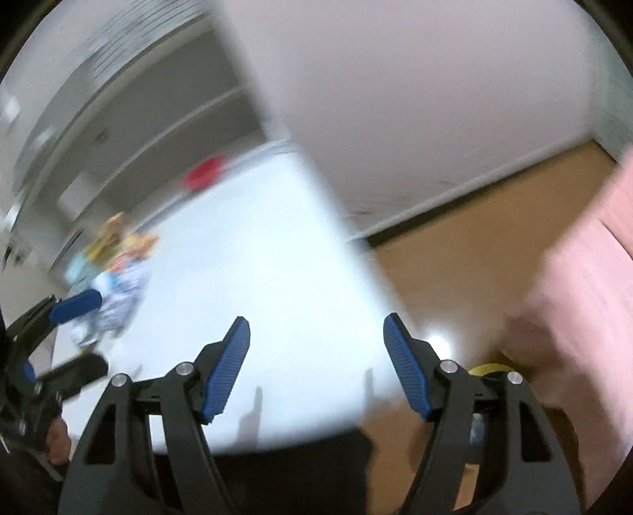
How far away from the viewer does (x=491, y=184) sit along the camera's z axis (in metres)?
0.960

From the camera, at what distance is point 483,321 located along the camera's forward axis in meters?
0.661

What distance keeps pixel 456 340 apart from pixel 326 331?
68.8 centimetres

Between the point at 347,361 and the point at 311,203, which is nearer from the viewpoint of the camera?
the point at 347,361

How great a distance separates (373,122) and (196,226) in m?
0.555

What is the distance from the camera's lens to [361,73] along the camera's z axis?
1.606 feet

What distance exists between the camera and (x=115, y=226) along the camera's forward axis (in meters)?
0.328

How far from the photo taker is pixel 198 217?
1.123ft

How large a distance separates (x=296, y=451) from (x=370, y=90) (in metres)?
0.729

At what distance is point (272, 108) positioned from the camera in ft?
1.649

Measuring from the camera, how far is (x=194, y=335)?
0.210m

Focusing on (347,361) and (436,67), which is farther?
(436,67)

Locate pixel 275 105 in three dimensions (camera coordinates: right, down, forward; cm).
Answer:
(-10.7, -37.2, 49.9)

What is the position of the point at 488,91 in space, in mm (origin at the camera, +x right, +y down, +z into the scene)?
(629, -624, 569)

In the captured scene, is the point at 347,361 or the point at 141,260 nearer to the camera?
the point at 347,361

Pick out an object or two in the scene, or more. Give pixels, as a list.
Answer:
- blurred litter (115, 273)

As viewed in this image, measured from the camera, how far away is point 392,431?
579mm

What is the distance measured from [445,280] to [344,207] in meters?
0.451
